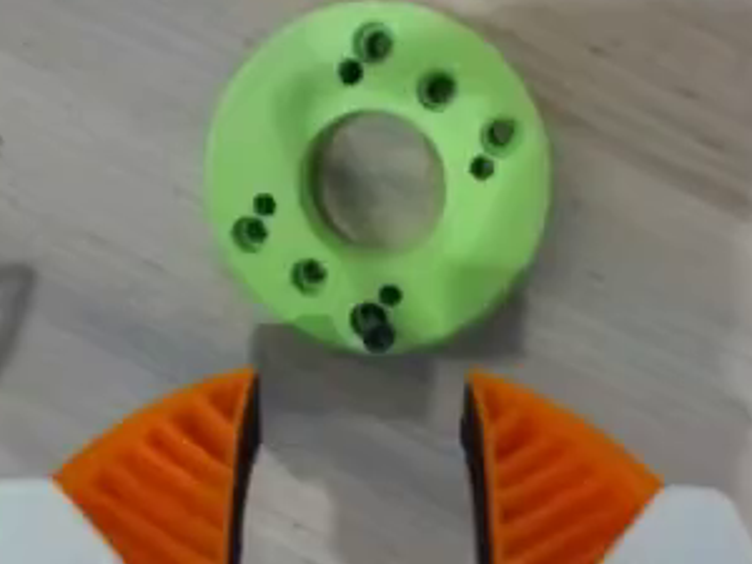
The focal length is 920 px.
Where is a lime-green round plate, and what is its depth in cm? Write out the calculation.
Location: (364, 56)
Edges: (255, 53), (499, 297)
Size in the image = √((499 − 255)² + (297 − 53)²) = 345 px
Actual size ≈ 9.0 cm
Depth = focal length × actual size / size in the image = 920 × 9.0 / 345 = 24.0 cm
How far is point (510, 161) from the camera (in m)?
0.229
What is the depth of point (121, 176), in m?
0.268
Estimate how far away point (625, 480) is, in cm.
16.7
